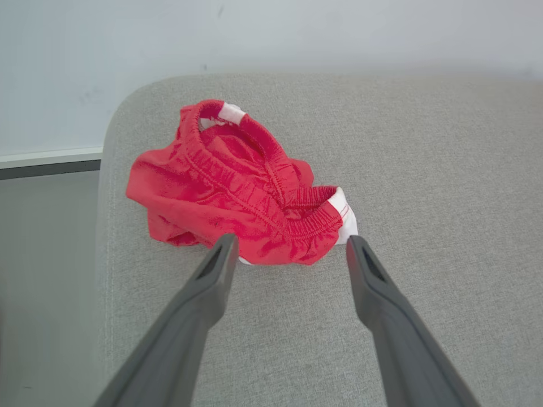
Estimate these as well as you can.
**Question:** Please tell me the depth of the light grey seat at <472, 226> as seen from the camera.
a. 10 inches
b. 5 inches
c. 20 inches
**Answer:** a

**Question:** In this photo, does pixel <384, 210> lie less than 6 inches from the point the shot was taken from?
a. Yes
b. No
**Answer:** b

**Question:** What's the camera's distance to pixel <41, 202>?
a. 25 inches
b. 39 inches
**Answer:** a

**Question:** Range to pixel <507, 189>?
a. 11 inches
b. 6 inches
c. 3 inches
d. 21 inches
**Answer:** a

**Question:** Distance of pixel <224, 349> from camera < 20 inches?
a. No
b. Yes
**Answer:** b

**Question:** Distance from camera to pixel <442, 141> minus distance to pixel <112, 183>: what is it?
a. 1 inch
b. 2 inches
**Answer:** b

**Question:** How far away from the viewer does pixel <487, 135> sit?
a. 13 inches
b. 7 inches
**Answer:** a

